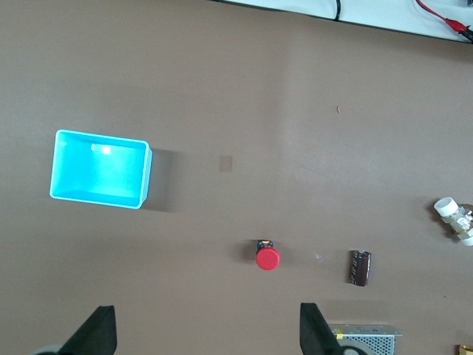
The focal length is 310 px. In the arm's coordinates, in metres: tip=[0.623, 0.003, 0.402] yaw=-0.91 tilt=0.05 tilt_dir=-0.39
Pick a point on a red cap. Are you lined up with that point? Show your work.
Red cap: pixel (267, 258)
Spot straight below the gripper: (215, 213)
Offset right in the image: about 0.084 m
Offset up in the image: about -0.066 m
Image right, in the arm's axes = (cos(yaw), sin(yaw)) = (cos(-0.91), sin(-0.91)) = (0.614, -0.790)
Image up, in the arm's axes = (-sin(yaw), cos(yaw)) = (0.790, 0.614)
Move = offset right * image right + offset up * image up = 0.084 * (0.614, -0.790) + (-0.066) * (0.790, 0.614) = (-0.001, -0.107) m
Target = tip + move = (0.623, 0.003) + (-0.001, -0.107) = (0.622, -0.104) m
Length of the move = sqrt((-0.001)^2 + (-0.107)^2) = 0.107 m
Lined up (within 0.02 m)? 0.107 >= 0.02, so no
